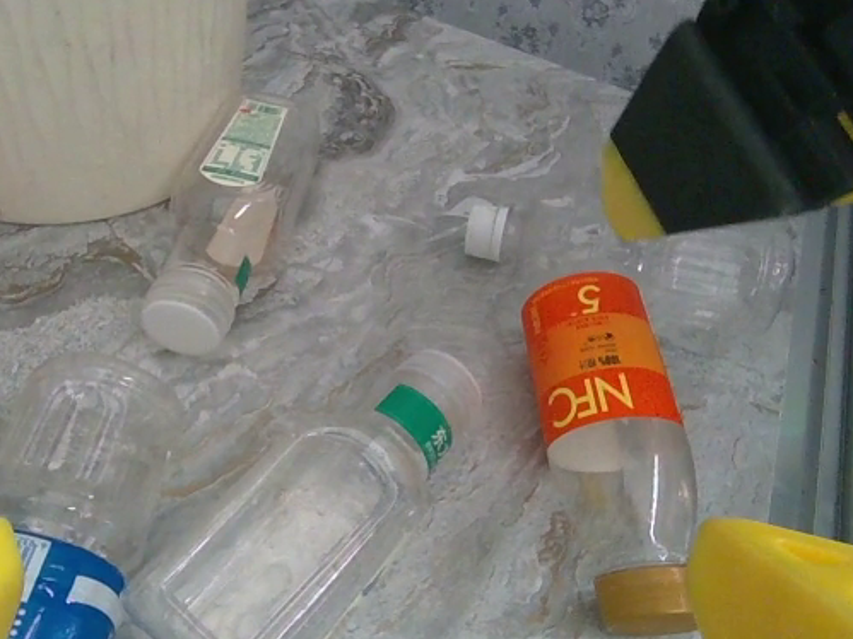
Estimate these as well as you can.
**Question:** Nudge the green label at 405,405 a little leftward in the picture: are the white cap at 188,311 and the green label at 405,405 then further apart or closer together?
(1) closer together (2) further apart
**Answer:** (1) closer together

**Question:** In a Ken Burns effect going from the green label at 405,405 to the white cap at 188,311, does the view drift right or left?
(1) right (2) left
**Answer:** (2) left

